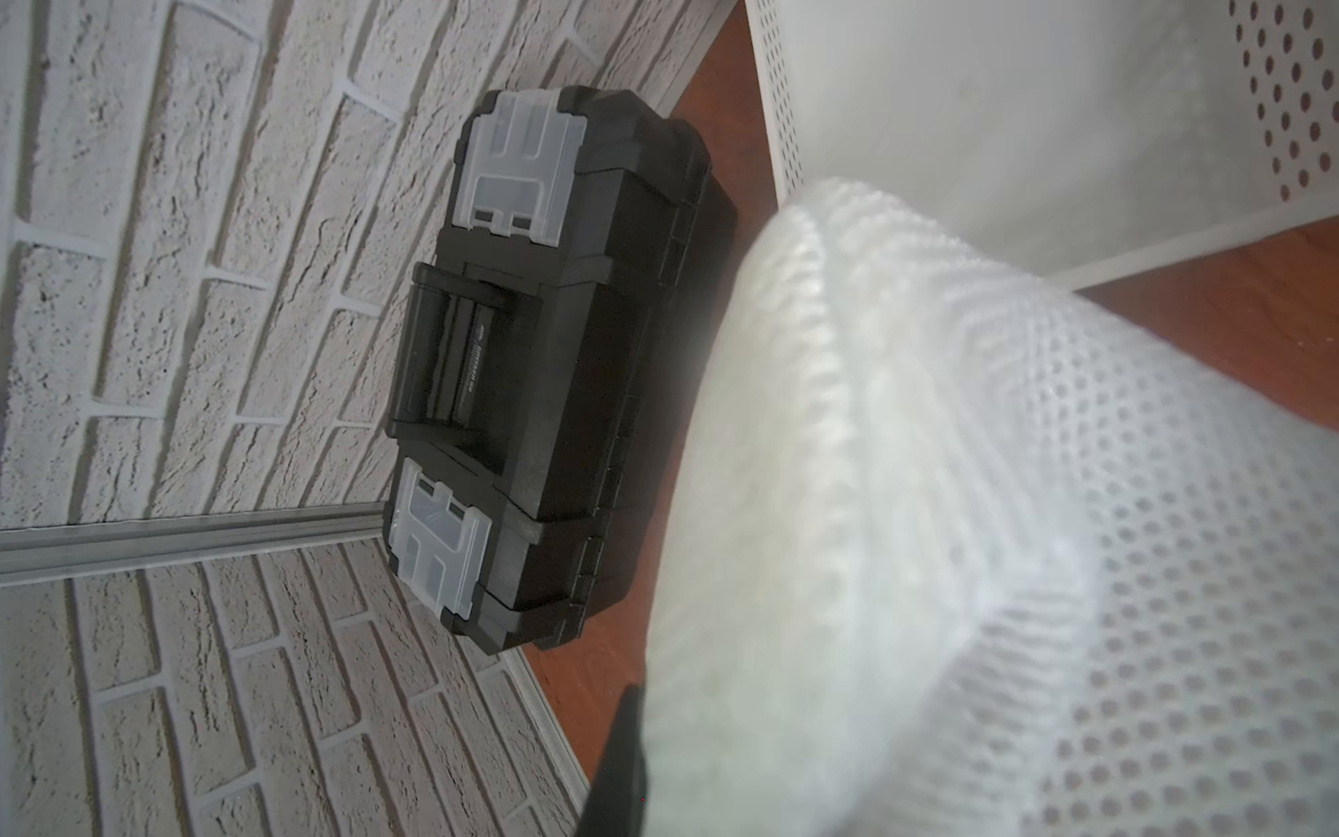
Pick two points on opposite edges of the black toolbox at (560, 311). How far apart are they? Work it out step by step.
Real size ≈ 41.1 cm
Opposite edges: (461, 633), (628, 92)
Size in pixels = √((628 − 461)² + (633 − 92)²) = 566 px
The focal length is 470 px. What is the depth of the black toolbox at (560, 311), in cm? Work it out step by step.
Distance from the camera = focal length × real size / size in pixels = 470 × 41.1 / 566 = 34.1 cm
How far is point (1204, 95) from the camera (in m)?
0.28
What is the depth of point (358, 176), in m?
0.45
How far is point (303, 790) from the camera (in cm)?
42.1
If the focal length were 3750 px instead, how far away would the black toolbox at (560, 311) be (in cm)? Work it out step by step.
Distance from the camera = focal length × real size / size in pixels = 3750 × 41.1 / 566 = 272.3 cm
